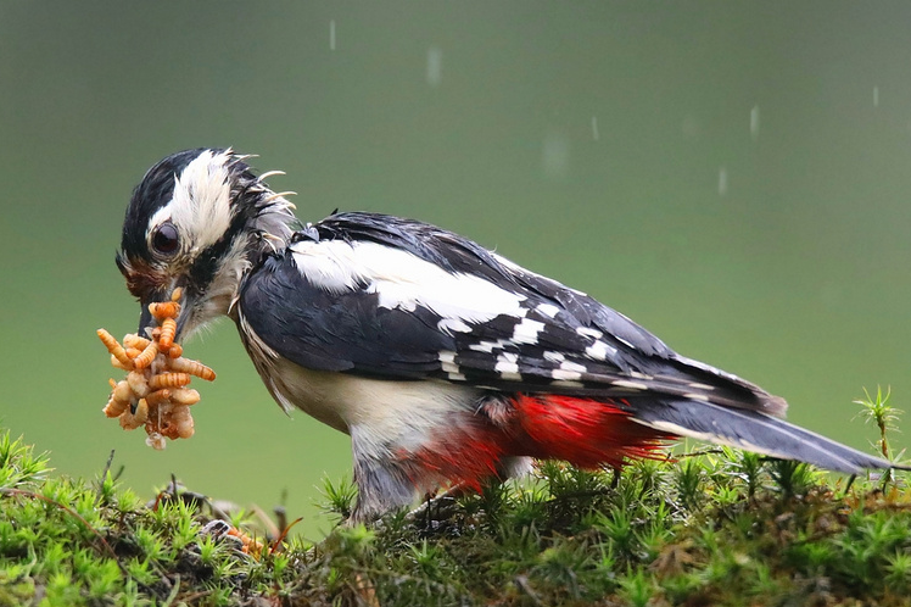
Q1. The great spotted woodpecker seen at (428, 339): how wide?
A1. About 3.0 inches, judging by the image.

